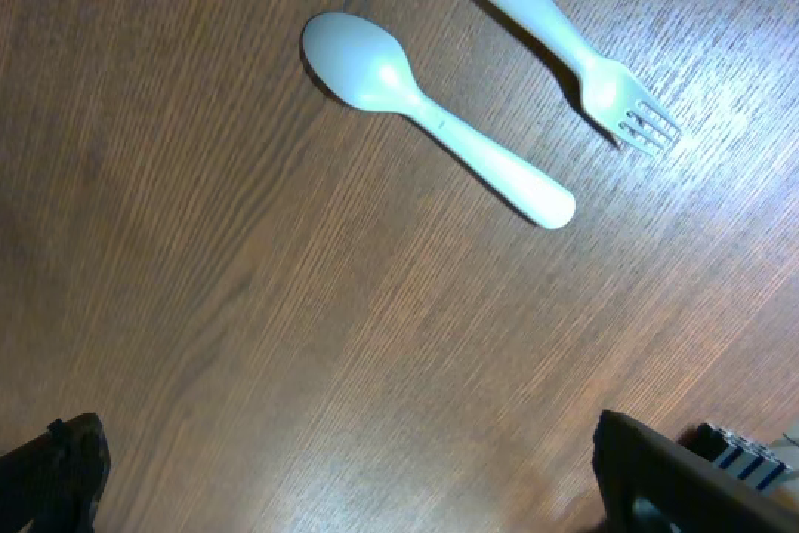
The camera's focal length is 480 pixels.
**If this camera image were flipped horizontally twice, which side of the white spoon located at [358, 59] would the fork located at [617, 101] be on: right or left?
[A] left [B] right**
B

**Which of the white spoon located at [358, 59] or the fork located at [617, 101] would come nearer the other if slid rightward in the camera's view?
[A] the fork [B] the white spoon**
B

